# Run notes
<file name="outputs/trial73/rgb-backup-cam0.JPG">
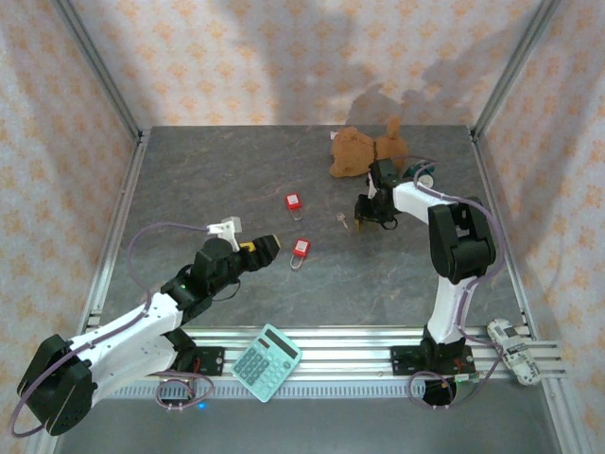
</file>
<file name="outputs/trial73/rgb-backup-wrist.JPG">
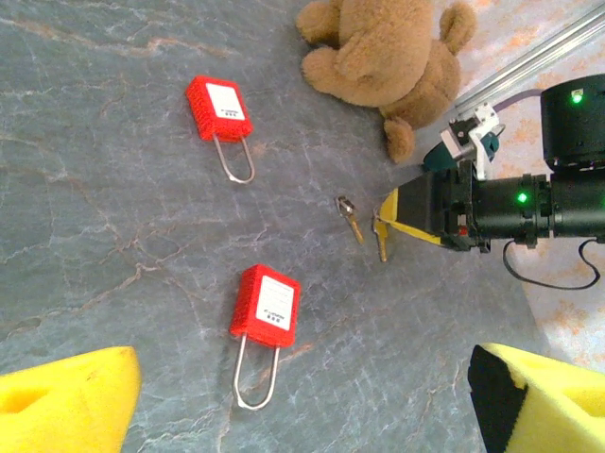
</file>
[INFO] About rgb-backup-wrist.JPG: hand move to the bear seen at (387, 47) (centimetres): 8.3 right, 7.4 up, 34.1 forward
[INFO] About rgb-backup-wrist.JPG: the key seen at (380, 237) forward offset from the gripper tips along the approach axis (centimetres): 28.2
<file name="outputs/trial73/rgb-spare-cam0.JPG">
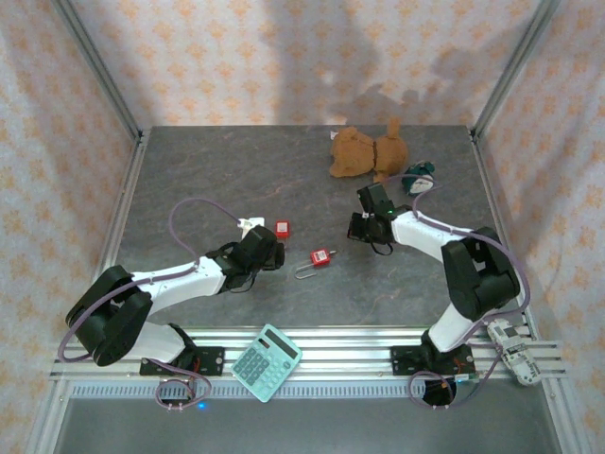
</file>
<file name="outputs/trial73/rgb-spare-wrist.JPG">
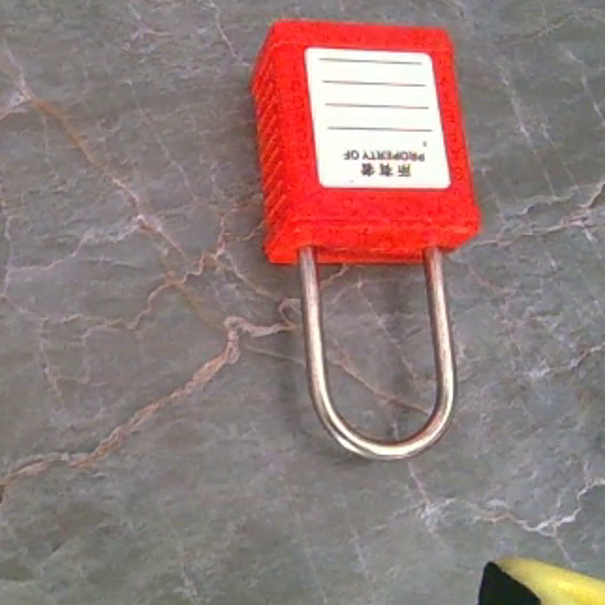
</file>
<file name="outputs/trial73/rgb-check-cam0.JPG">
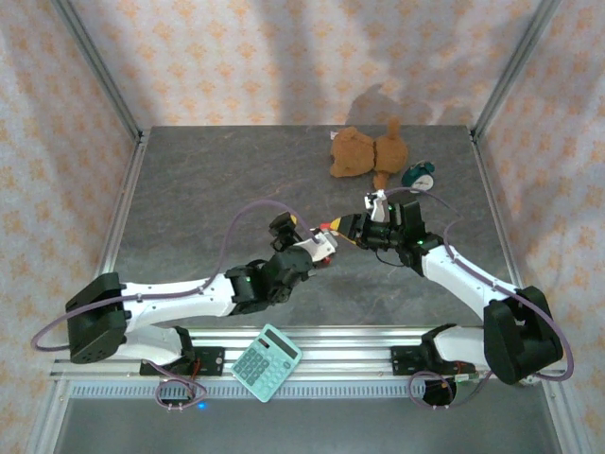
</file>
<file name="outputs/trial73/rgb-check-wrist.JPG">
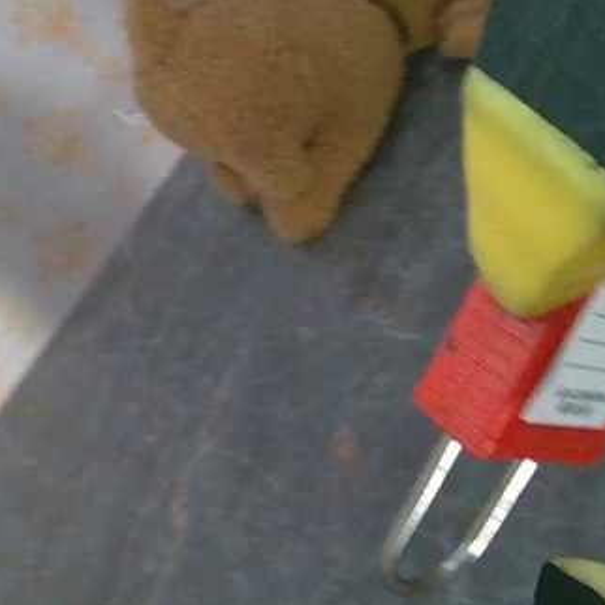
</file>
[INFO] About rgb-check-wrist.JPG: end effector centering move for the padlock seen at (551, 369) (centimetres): 6.0 right, 1.0 up
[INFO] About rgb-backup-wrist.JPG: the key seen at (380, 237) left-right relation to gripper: right
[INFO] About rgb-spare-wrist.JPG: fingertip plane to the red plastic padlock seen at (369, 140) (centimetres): 7.5
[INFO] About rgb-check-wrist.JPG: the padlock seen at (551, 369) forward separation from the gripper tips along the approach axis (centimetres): 4.4
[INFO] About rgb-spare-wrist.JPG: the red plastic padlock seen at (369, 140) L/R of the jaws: right
